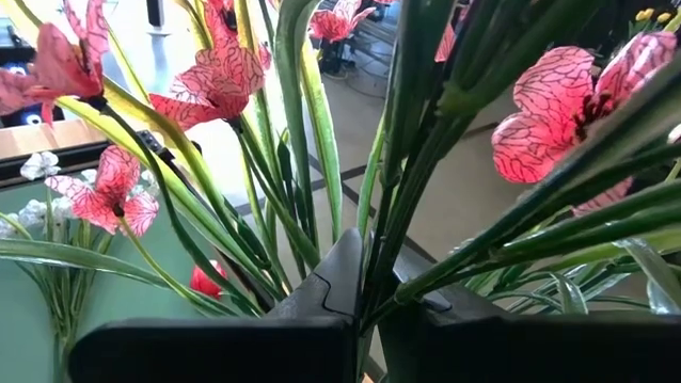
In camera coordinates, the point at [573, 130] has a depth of 8 cm.
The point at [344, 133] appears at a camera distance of 257 cm.
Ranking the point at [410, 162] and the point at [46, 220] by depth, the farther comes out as the point at [46, 220].
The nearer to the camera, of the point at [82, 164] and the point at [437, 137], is the point at [437, 137].
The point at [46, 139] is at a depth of 51 cm.
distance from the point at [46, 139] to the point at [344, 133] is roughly 214 cm
